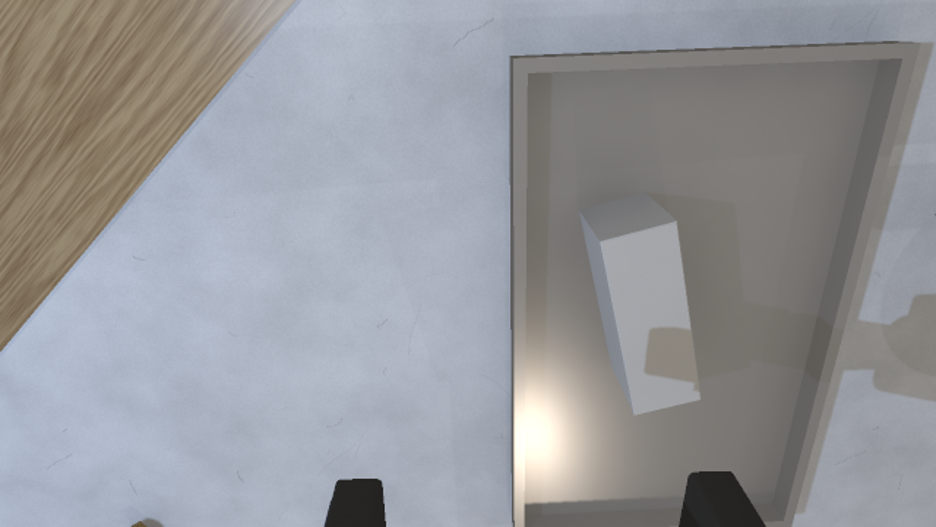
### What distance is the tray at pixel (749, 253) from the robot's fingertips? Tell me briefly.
17.5 cm.

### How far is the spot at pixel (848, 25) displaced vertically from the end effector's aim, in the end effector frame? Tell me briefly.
9.7 cm up in the wrist view.

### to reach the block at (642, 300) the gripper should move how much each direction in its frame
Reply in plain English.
5.3 cm to the right, 0.1 cm up and 9.6 cm forward to reach the block at (642, 300).

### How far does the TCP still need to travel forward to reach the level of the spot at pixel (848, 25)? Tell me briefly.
Approximately 13.6 cm.

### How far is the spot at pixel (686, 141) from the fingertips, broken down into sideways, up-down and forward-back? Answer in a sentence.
Go 7.6 cm to the right, 5.4 cm up and 13.3 cm forward.

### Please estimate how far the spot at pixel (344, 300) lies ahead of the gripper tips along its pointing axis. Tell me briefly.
About 13.6 cm.

